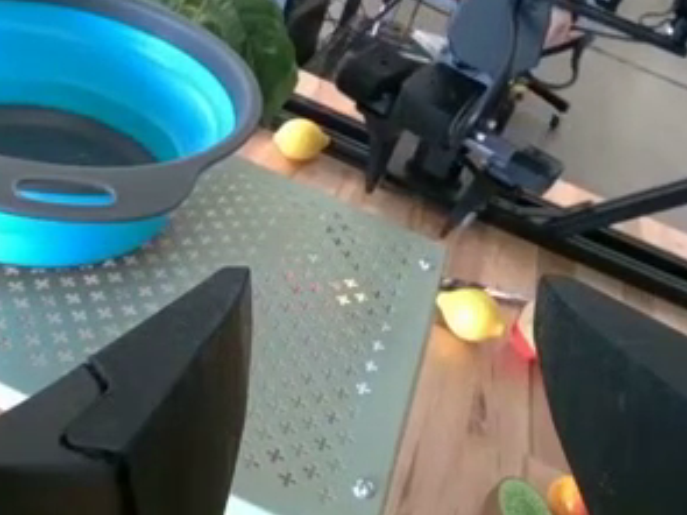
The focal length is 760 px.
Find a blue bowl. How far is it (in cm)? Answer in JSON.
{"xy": [47, 101], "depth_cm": 43.2}
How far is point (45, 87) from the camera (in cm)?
43.0
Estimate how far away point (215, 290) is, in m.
0.10
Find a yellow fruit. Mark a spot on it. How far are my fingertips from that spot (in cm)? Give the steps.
Where the fingertips would meet: at (393, 317), depth: about 11.0 cm
Yellow fruit: at (466, 306), depth: about 63.1 cm
Ahead = object depth - fingertip depth = 63.1 - 11.0 = 52.1 cm
Right of the fingertips: about 10.9 cm
Down from the fingertips: about 8.2 cm
Total distance = sqrt(ahead^2 + right^2 + down^2) = sqrt(52.1^2 + 10.9^2 + 8.2^2) = 53.9 cm
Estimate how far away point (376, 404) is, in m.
0.34
